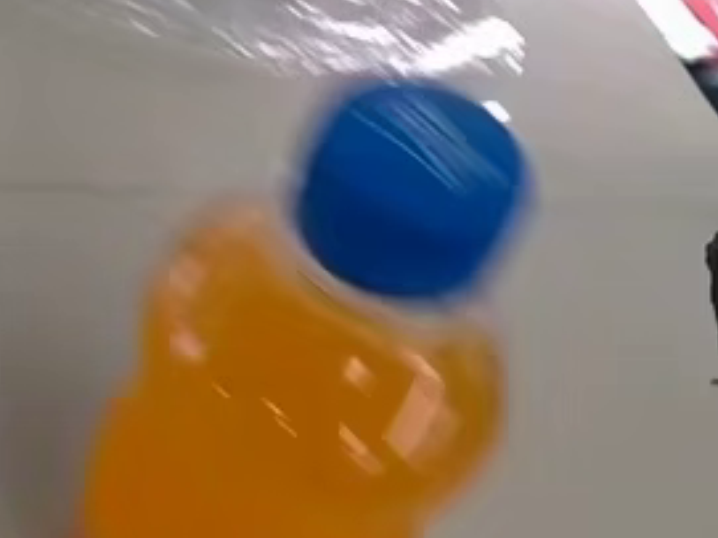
Report the point-to-point distance between the point at (377, 56) and the orange bottle at pixel (282, 438). Use a full sentence.
Going straight from the point at (377, 56) to the orange bottle at pixel (282, 438) covers 26.1 cm.
Report the point-to-point distance between the point at (517, 11) and the point at (139, 33). Use a full sentence.
Going straight from the point at (517, 11) to the point at (139, 33) covers 17.2 cm.
Report the point-to-point distance between the point at (626, 3) and the point at (348, 430). Use a full sentence.
Going straight from the point at (626, 3) to the point at (348, 430) covers 39.1 cm.
Ranking the point at (626, 3) and the orange bottle at pixel (282, 438) by distance from the camera, which comes out farther? Use a full sentence.
Between the point at (626, 3) and the orange bottle at pixel (282, 438), the object deeper in the scene is the point at (626, 3).
What depth does the camera see the point at (377, 56) at? Use a full sentence.
The distance from the camera to the point at (377, 56) is 38.3 cm.
